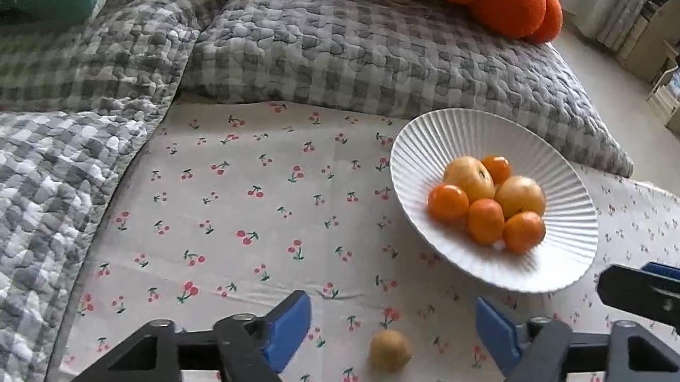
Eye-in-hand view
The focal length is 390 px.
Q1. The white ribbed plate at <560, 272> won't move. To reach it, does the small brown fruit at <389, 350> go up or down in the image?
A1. Up

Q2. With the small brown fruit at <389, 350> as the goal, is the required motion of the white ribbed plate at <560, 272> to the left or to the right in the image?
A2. Left

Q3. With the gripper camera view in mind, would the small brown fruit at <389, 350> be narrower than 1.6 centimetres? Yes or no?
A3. No

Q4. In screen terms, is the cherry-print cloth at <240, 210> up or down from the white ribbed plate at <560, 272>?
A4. Up

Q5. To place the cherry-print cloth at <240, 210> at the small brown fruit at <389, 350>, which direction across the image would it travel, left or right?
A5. Right

